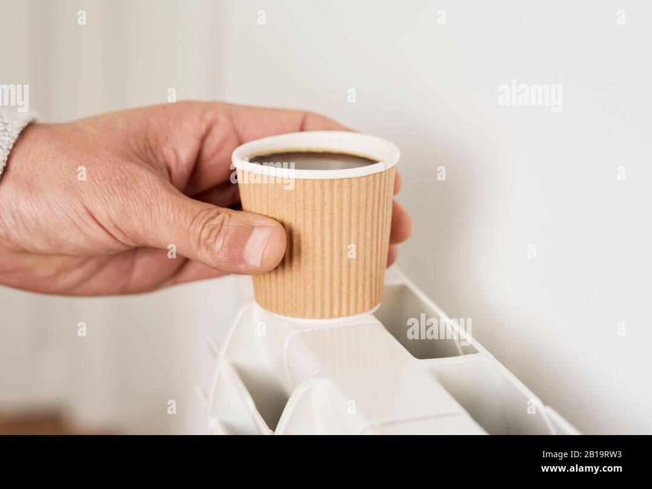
Report the depth value at the paper coffee cup. -> Roughly 35.1 cm
Does the point at x=168, y=148 lie farther from the camera than the point at x=532, y=64? -> Yes
From the camera's viewpoint, is the point at x=592, y=142 closer in than the white cup rim? -> Yes
Could you estimate how far the point at x=290, y=308 is from the camera? -> Roughly 36.9 cm
Could you tell me how far apart the white cup rim at x=319, y=144 and the point at x=592, y=142 really are? -> Roughly 10.6 cm
